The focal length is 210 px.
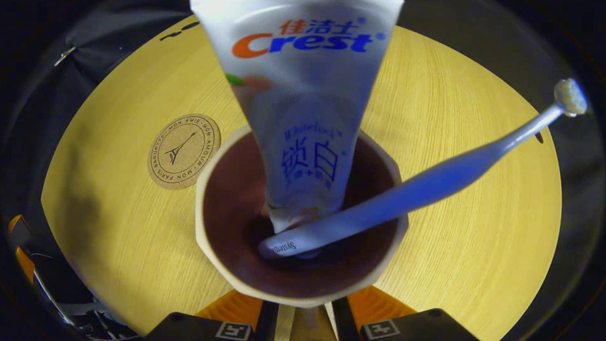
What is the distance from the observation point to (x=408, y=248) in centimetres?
14.5

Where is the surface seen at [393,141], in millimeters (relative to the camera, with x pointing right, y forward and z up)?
(87, 180, 33)

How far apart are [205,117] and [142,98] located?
16.1 centimetres

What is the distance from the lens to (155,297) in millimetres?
132

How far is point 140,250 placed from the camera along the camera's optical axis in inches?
5.96

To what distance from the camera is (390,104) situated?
19.6 cm

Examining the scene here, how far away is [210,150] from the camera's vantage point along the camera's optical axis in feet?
0.61

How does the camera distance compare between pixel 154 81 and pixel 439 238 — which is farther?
pixel 154 81

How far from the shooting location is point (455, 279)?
0.419 ft

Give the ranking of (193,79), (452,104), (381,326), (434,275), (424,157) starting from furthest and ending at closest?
(193,79) → (452,104) → (424,157) → (434,275) → (381,326)

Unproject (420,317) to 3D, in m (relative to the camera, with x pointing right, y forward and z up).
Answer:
(0.054, 0.055, -0.073)

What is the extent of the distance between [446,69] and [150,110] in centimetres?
44.8

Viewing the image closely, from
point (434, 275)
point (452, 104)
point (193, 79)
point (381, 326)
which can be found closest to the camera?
point (381, 326)

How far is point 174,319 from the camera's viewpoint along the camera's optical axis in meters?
0.05

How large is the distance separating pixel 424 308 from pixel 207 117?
31.7 cm

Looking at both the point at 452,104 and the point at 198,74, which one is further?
the point at 198,74

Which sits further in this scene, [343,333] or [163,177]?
[163,177]

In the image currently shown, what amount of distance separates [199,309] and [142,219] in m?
0.12

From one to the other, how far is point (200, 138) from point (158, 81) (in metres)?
0.19

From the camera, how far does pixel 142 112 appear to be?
8.45 inches

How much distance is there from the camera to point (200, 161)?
0.598ft

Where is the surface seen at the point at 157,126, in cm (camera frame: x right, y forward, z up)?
(-18.2, 20.2, 6.7)

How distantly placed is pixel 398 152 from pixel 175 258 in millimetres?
244
